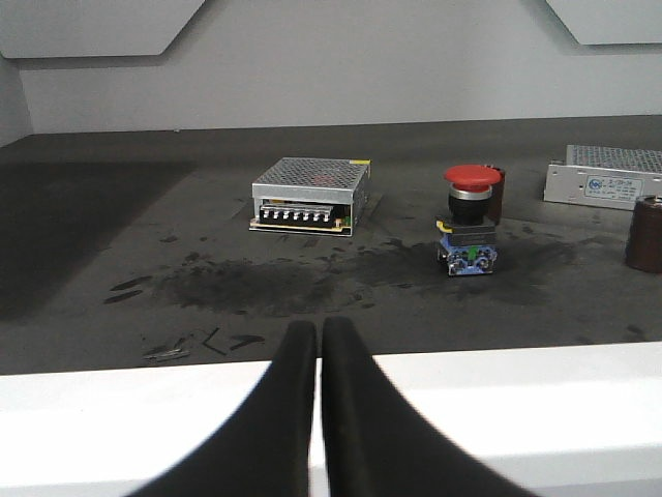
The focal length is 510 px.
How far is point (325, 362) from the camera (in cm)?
10.1
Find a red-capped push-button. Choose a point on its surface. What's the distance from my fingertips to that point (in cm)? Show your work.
Where the fingertips would meet: at (320, 353), depth ≈ 12.0 cm
Red-capped push-button: at (468, 176), depth ≈ 36.1 cm
Forward = object depth − fingertip depth = 36.1 − 12.0 = 24.1 cm
Right of the fingertips ≈ 10.4 cm
Down from the fingertips ≈ -6.5 cm
Straight-line distance = √(forward² + right² + down²) = √(24.1² + 10.4² + (-6.5)²) = 27.0 cm
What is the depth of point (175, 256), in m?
0.425
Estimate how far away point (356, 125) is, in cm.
94.8
